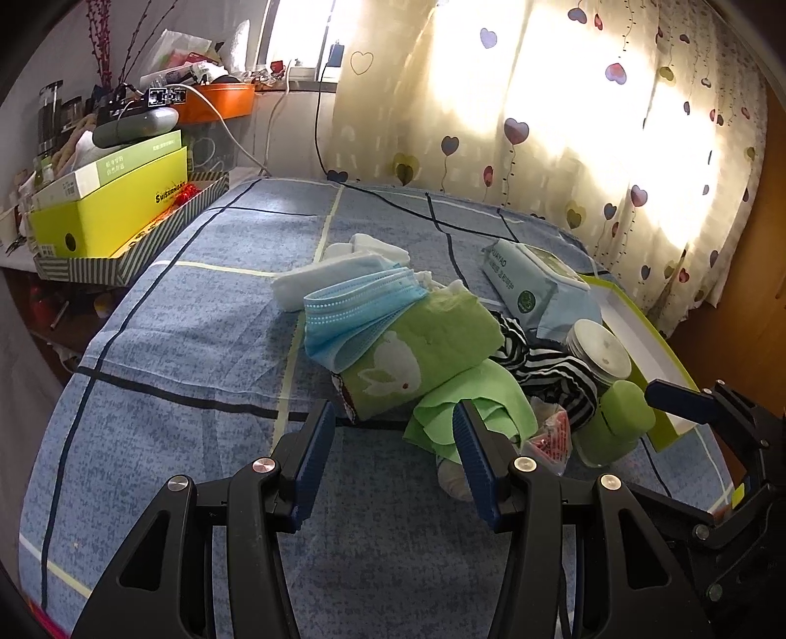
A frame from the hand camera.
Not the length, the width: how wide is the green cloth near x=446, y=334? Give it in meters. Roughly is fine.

0.05 m.

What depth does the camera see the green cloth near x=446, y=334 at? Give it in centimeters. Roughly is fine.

19 cm.

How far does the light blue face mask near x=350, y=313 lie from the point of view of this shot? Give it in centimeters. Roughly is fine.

16 cm.

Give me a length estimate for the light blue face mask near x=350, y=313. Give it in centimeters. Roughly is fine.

8 cm.

